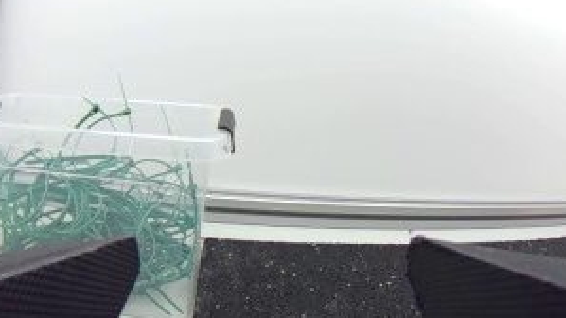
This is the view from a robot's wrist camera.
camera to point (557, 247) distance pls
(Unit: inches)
approx. 22.0 inches
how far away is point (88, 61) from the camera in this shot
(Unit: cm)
approx. 57.4 centimeters
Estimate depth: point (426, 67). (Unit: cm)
approx. 63.4 centimeters
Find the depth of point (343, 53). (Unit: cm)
approx. 61.4 centimeters
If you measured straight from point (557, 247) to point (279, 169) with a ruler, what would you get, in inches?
approx. 18.0 inches
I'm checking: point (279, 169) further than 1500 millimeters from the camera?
no
